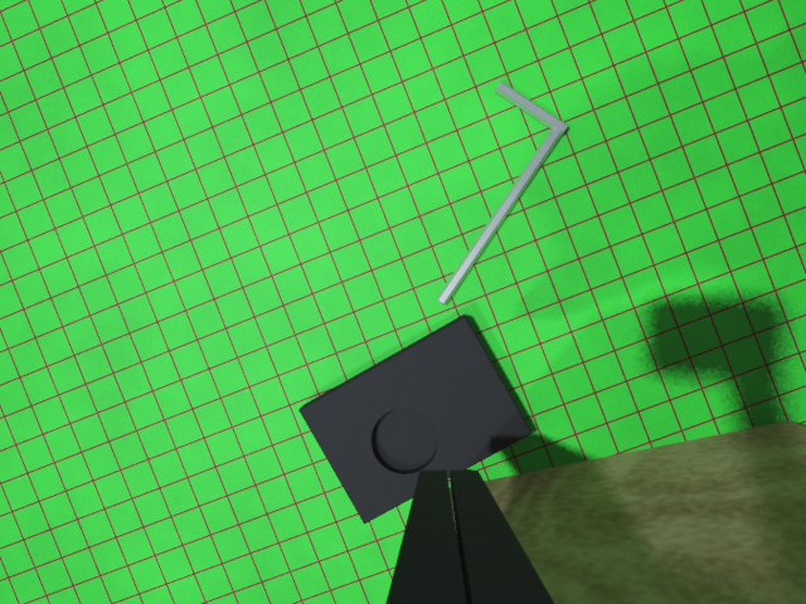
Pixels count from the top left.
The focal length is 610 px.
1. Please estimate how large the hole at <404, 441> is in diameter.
~2.3 cm.
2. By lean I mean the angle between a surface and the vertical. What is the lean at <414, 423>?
~90 deg.
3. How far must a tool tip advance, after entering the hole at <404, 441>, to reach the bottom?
~0.4 cm.
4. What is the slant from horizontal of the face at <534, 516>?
~90 deg.
